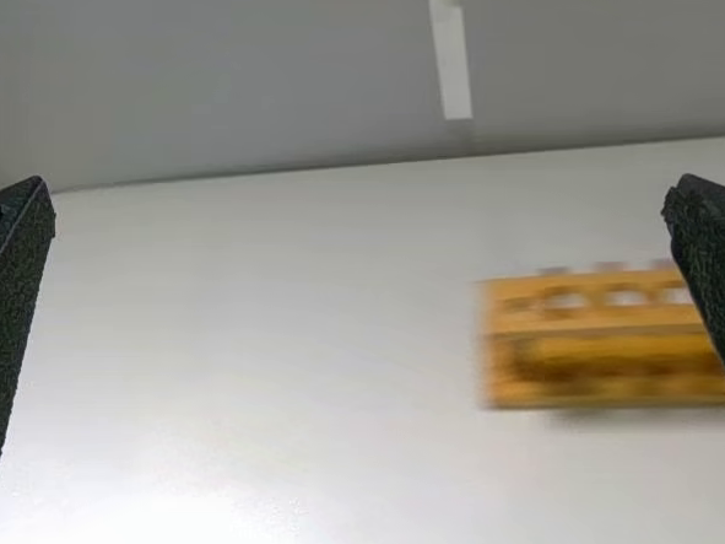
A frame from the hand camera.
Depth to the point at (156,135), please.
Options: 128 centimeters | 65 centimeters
65 centimeters

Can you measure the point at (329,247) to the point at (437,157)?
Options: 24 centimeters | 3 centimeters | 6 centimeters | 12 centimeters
12 centimeters

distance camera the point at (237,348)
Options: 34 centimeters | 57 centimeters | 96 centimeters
57 centimeters

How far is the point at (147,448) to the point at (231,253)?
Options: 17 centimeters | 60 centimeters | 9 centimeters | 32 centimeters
17 centimeters

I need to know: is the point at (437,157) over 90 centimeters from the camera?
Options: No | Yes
No

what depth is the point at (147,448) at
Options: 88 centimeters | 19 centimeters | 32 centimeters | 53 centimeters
53 centimeters

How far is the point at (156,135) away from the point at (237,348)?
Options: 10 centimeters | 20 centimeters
20 centimeters

